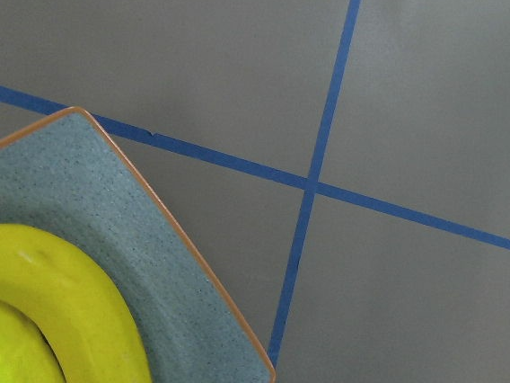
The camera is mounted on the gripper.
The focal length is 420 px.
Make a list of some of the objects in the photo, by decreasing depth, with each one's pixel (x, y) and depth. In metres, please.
1. gray square plate: [62, 174]; 0.238 m
2. yellow banana: [86, 322]; 0.218 m
3. yellow banana: [25, 356]; 0.209 m

